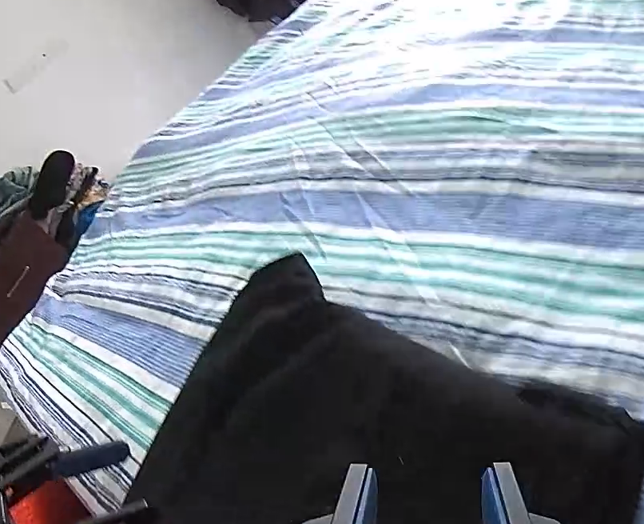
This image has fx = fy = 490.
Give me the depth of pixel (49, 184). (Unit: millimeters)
1719 millimeters
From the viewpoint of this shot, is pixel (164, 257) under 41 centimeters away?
no
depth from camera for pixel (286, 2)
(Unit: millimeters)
2517 millimeters
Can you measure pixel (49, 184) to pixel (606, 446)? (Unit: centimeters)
200.0 centimeters
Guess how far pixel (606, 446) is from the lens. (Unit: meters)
0.192 meters
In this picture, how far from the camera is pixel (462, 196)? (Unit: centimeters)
43.3 centimeters
